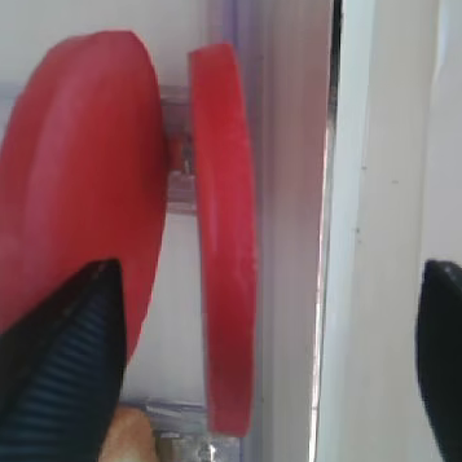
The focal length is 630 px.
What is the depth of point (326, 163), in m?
0.182
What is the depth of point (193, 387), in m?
0.221
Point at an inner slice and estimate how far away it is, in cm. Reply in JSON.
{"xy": [223, 236], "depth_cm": 10.1}
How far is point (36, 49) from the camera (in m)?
0.181
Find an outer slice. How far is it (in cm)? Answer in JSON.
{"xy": [73, 197], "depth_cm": 11.4}
